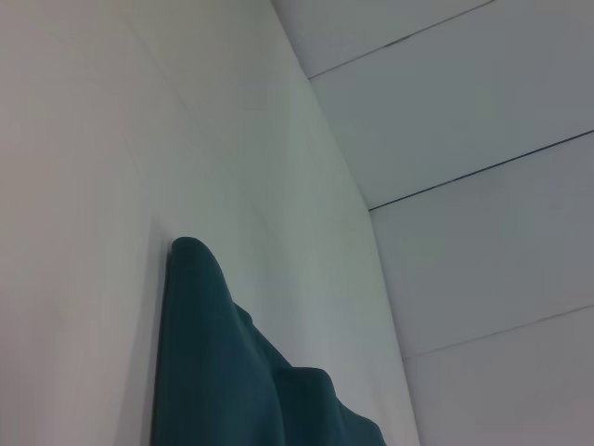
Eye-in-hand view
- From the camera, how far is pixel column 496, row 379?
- 0.981 meters
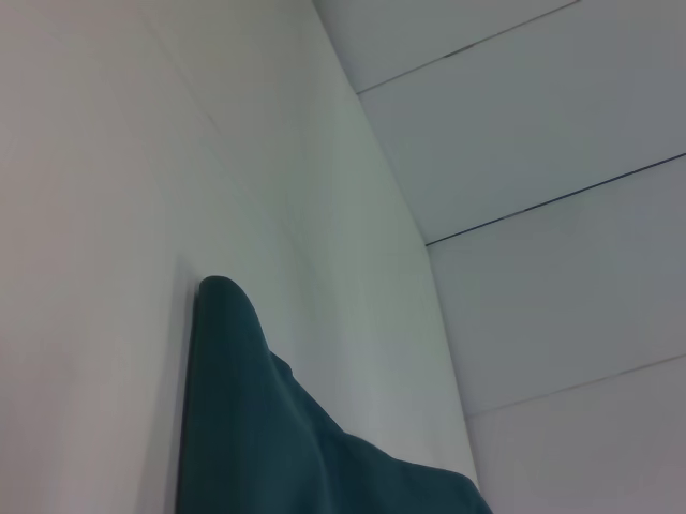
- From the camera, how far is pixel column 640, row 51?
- 1.047 meters
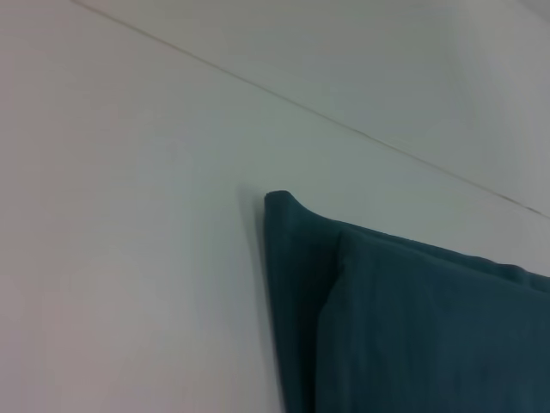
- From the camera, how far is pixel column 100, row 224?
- 0.208 meters
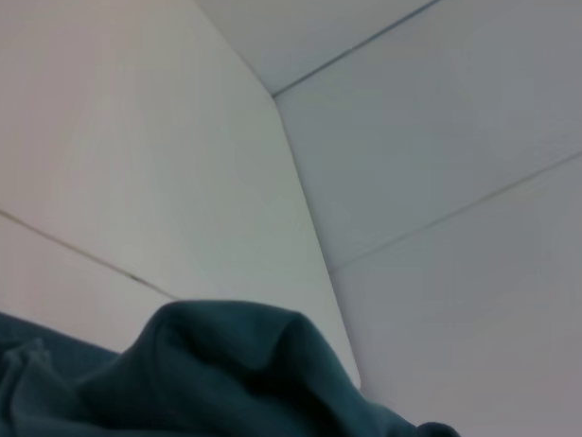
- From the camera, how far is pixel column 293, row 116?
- 1.060 meters
